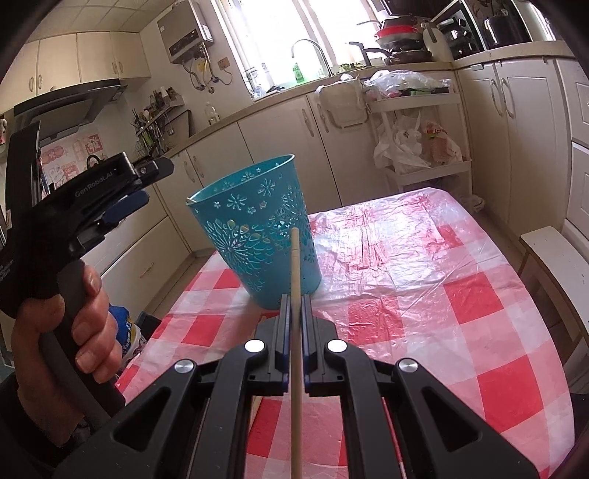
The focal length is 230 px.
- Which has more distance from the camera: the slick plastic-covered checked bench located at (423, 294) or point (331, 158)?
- point (331, 158)
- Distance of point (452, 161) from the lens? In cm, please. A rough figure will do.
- 70 centimeters
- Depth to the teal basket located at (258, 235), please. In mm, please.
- 214 millimeters
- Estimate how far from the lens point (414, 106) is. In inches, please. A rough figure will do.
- 23 inches
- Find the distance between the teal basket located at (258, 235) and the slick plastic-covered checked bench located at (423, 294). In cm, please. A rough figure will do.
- 18 centimeters
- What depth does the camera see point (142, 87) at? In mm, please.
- 1302 millimeters
